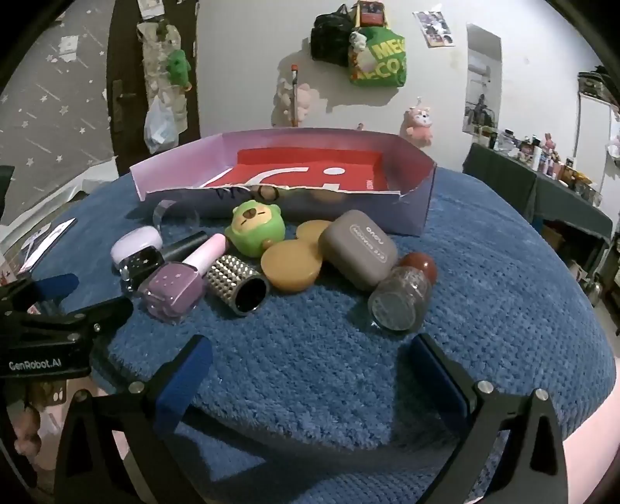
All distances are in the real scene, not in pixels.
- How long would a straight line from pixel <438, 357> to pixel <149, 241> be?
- Approximately 21.2 cm
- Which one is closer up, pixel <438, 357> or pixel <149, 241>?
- Pixel <438, 357>
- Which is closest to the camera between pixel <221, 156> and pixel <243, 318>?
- Pixel <243, 318>
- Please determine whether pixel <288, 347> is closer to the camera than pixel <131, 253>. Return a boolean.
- True
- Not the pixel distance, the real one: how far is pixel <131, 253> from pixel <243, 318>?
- Approximately 11.6 cm
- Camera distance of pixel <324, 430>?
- Approximately 8.1 cm
